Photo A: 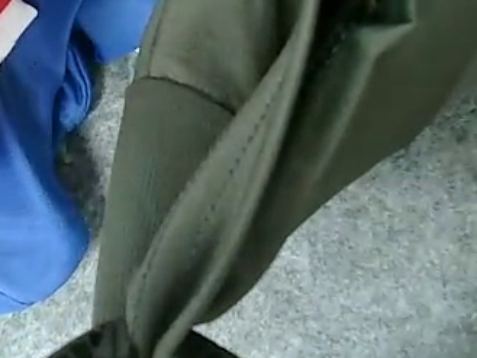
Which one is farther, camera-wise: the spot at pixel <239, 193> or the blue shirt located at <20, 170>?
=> The blue shirt located at <20, 170>.
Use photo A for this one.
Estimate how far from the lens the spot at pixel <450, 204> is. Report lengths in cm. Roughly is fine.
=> Around 22 cm.
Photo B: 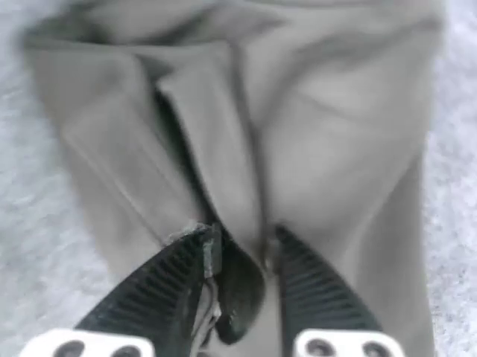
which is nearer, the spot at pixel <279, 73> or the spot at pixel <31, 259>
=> The spot at pixel <279, 73>.
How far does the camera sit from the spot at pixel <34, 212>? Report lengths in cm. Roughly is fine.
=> Around 15 cm.
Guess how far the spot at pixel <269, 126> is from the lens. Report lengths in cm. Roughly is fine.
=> Around 13 cm.
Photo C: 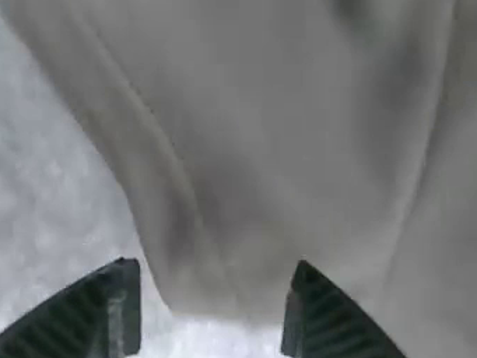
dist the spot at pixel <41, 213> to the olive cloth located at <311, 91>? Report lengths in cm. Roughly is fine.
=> Around 8 cm.
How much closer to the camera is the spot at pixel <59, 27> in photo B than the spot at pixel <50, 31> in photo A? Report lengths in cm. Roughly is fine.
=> 10 cm.
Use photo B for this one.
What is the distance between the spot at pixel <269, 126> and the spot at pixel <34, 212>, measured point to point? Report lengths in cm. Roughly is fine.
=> Around 11 cm.
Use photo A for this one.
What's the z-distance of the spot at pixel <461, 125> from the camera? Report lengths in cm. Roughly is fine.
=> Around 22 cm.
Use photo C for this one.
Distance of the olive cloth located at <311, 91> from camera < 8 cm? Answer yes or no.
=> No.
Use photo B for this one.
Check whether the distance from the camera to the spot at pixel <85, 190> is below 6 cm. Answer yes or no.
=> No.
